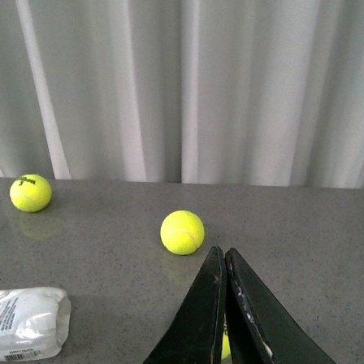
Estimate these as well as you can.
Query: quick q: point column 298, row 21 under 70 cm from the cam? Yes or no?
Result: Yes.
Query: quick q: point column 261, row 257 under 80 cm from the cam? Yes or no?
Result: Yes.
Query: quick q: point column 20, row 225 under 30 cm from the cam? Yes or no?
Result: No.
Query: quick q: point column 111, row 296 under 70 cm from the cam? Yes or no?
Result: Yes.
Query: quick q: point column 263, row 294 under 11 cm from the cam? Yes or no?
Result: Yes.
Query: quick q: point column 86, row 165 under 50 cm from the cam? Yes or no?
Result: No.
